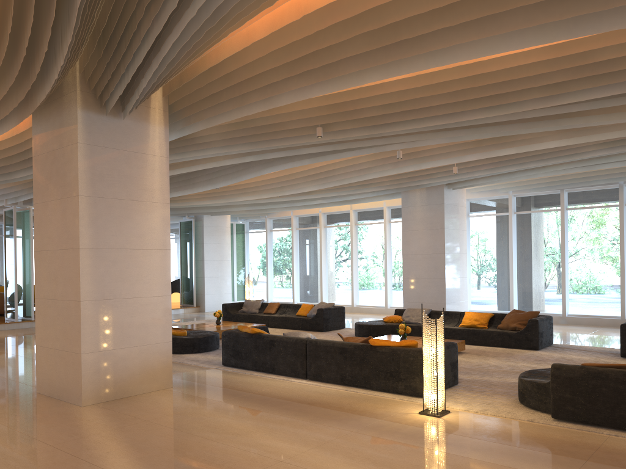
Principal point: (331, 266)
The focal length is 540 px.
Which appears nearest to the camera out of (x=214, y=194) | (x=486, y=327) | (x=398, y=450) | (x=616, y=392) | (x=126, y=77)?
(x=398, y=450)

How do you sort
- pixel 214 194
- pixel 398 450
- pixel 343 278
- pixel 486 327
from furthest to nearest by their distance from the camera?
pixel 343 278, pixel 214 194, pixel 486 327, pixel 398 450

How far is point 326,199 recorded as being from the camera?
53.0 feet

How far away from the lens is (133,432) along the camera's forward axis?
537 centimetres

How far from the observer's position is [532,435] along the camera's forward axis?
5.08 metres

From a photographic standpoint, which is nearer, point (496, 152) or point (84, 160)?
point (84, 160)

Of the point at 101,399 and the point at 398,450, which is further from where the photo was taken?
the point at 101,399

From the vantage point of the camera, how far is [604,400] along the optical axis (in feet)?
17.0

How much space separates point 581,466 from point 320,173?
9415 millimetres

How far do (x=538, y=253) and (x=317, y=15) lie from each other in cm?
1140

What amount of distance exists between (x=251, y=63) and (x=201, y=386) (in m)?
4.22

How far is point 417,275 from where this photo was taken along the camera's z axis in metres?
14.1

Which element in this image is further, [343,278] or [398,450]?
[343,278]

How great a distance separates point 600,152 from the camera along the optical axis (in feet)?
31.3

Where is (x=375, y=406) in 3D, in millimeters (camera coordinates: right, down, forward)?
(503, 1615, 6219)

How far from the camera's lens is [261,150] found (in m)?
9.42

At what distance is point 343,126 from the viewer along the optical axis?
780 cm

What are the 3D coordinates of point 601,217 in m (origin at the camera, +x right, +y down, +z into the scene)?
(6.83, -1.22, 13.71)

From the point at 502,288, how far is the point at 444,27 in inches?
452

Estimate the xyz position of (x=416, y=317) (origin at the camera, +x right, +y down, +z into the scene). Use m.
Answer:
(1.84, 1.12, 11.82)

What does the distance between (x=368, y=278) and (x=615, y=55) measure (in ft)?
42.7

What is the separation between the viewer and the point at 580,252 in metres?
14.0

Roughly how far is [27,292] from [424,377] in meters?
13.6
